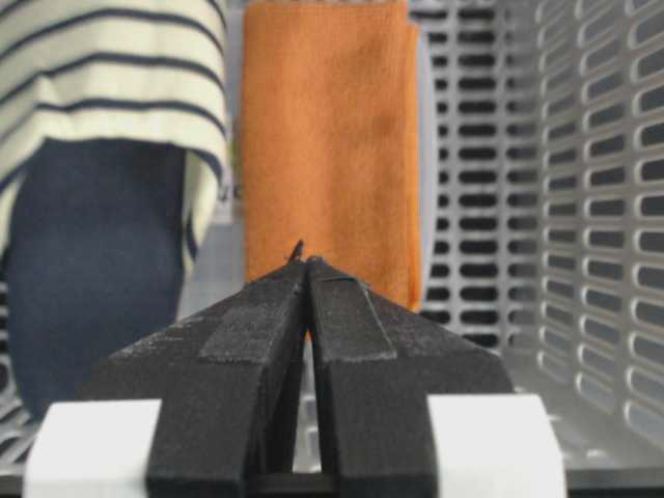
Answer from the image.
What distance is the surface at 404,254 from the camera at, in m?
I'd estimate 0.285m.
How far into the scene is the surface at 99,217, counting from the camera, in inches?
I'd say 11.6in.
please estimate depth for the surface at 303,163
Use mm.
Maybe 296mm.
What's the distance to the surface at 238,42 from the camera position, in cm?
It's about 31.4cm away.
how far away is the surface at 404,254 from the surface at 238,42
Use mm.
They're about 129mm apart.
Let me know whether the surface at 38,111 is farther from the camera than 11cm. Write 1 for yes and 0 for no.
1
